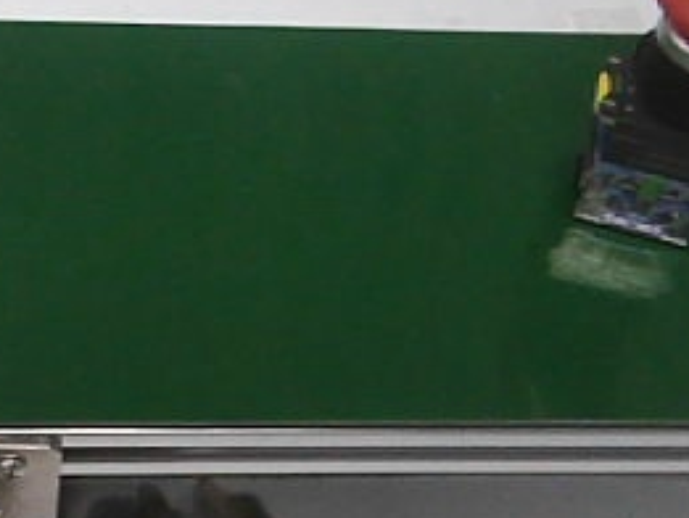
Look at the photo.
what's the real distance the spot at 43,40 to the spot at 645,339
Tell me briefly.
Answer: Best guess: 7.7 inches.
Give the 3D distance separating the spot at 349,54 and the spot at 299,233. Tell me briefly.
Answer: About 3.1 inches.
Could you estimate how far the spot at 43,40 is from the camera? Tell me briefly.
Answer: About 15.4 inches from the camera.
In this photo, does the spot at 492,128 lie less than 6 inches from the point the shot was taken from? Reply YES or NO.
Answer: NO
